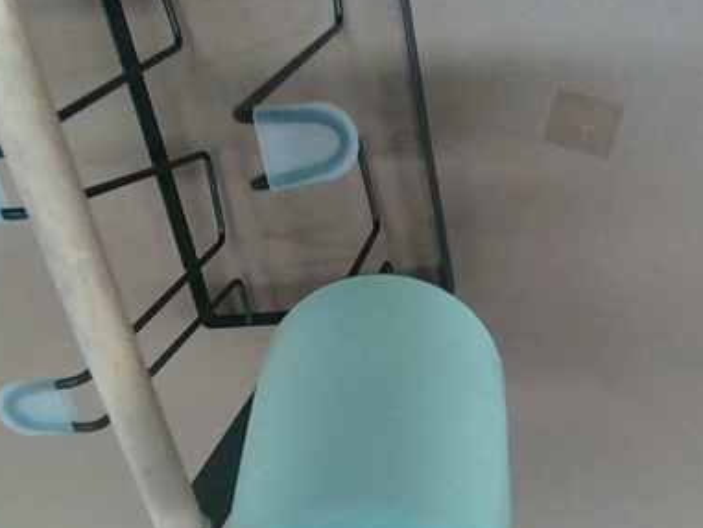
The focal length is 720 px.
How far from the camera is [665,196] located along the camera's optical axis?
1.016 ft

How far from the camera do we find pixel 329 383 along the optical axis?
0.155m

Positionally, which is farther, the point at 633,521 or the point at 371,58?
the point at 633,521

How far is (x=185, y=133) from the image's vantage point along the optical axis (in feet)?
1.150

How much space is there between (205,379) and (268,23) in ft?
0.626

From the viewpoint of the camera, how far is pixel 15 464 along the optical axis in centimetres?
45.9

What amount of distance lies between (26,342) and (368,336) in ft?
1.037

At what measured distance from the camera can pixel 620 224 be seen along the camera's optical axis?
0.319m

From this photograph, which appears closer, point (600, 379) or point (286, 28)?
point (286, 28)

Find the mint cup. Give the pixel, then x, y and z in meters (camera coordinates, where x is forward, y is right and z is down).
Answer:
(368,512), at (0.121, 0.003, 0.043)

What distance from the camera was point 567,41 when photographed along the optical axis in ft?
0.974

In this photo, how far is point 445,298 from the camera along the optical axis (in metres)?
0.187

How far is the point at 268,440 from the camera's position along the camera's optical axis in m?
0.150

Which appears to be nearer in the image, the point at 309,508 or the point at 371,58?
the point at 309,508

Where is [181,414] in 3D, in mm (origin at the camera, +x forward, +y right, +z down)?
(414, -96, 87)

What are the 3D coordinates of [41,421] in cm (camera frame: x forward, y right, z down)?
(22.9, -9.7, 5.0)

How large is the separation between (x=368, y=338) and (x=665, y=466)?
0.878ft

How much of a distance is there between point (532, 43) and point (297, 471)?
229 millimetres
